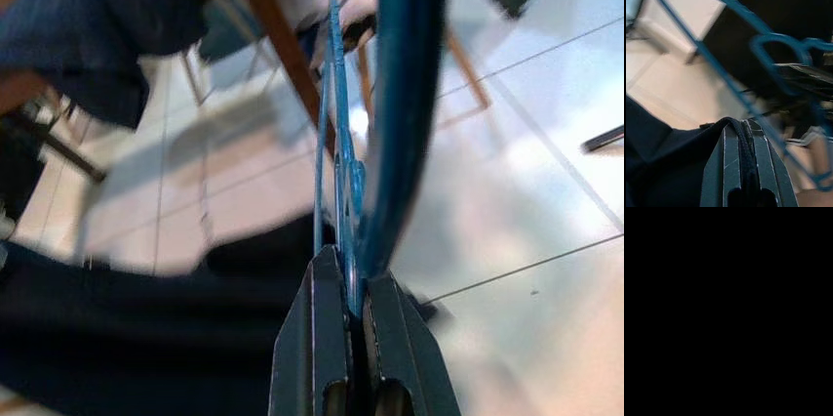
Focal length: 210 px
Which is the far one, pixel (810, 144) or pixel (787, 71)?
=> pixel (810, 144)
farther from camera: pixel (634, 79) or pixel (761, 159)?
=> pixel (634, 79)
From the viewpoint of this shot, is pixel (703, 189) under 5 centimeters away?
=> no
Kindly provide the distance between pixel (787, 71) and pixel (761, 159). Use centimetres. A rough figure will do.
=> 15 centimeters
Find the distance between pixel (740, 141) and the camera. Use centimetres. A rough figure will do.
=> 9 centimeters
